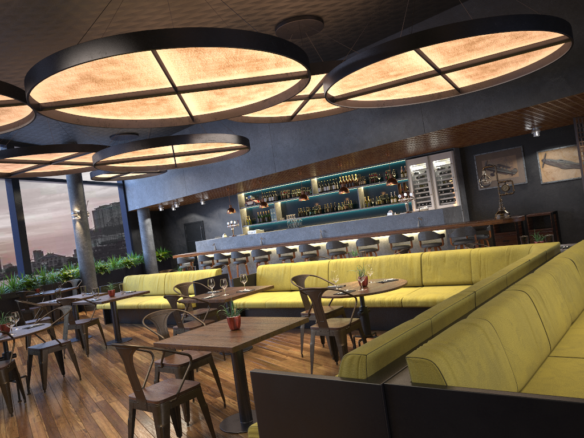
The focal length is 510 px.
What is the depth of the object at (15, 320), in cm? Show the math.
Edge pixels: (11, 312), (13, 329)
Actual span ≈ 21.0 cm
Span in pixels = √((13 − 11)² + (329 − 312)²) = 17 px
Distance from the camera = focal length × actual span ÷ span in pixels = 510 × 21.0 ÷ 17 = 630.0 cm
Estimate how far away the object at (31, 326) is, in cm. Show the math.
Edge pixels: (22, 328), (43, 323)
Actual span ≈ 25.9 cm
Span in pixels = √((43 − 22)² + (328 − 323)²) = 22 px
Distance from the camera = focal length × actual span ÷ span in pixels = 510 × 25.9 ÷ 22 = 600.4 cm
